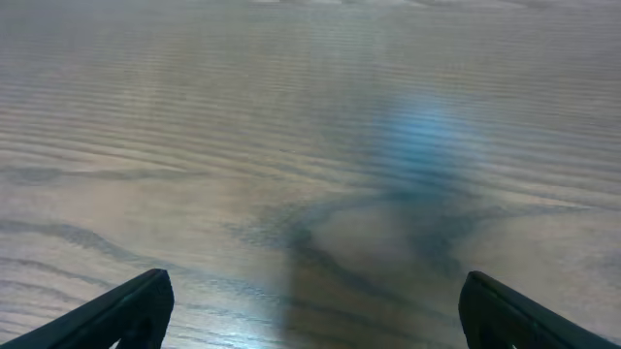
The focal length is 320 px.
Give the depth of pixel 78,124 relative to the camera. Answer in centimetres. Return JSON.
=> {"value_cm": 25.3}
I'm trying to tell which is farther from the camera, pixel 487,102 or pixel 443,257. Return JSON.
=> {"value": "pixel 487,102"}
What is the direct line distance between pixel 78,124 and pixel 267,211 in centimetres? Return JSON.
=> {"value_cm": 17.8}
